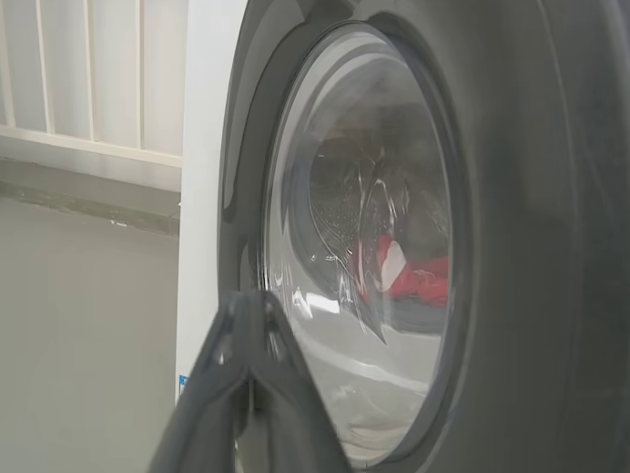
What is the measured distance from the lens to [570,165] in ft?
0.384

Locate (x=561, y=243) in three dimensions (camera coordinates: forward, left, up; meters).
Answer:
(0.119, -0.061, -0.002)

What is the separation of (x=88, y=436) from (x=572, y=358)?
0.779 metres

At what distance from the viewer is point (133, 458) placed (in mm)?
657

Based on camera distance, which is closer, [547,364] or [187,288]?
[547,364]

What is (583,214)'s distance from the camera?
0.114 meters

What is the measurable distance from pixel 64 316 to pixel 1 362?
0.631 ft

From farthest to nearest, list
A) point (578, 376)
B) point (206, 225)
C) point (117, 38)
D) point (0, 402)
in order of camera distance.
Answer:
1. point (117, 38)
2. point (0, 402)
3. point (206, 225)
4. point (578, 376)

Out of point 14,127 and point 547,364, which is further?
point 14,127

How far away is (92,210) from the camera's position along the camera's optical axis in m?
1.496

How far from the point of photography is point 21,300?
1009mm

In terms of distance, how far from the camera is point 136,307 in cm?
106.3

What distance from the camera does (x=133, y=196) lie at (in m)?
1.496

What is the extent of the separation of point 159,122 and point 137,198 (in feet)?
0.885

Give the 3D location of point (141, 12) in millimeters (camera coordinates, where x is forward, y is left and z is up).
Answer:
(1308, 521, 679)

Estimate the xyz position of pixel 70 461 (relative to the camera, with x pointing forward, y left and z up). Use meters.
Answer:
(0.627, 0.382, -0.355)

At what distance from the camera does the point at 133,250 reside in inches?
52.80

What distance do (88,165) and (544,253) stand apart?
5.615 ft

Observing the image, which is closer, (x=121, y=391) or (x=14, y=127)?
(x=121, y=391)

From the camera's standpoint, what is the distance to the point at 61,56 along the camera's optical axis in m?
1.388

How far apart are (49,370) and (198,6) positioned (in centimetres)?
73.0

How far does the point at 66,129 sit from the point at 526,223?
166.7 centimetres

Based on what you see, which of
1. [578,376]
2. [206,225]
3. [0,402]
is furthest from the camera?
[0,402]
